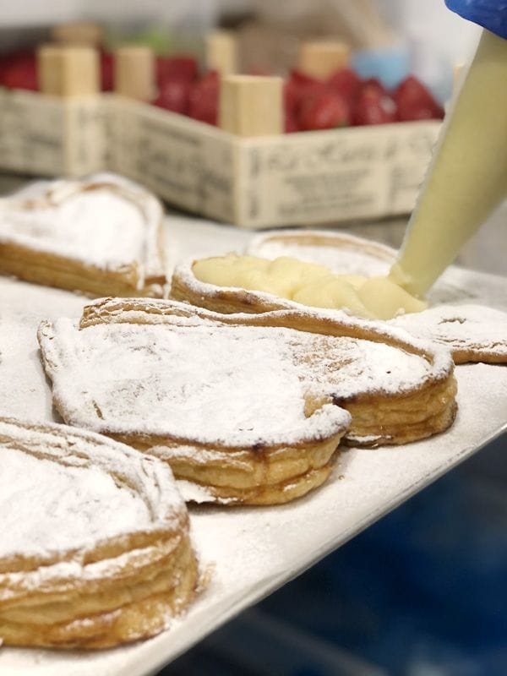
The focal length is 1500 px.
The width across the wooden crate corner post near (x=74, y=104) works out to 3.8 cm.
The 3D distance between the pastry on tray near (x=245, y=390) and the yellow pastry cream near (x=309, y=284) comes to 10.7 cm.
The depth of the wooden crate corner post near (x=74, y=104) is 98.4 cm.
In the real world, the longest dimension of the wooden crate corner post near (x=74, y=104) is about 8.6 cm.
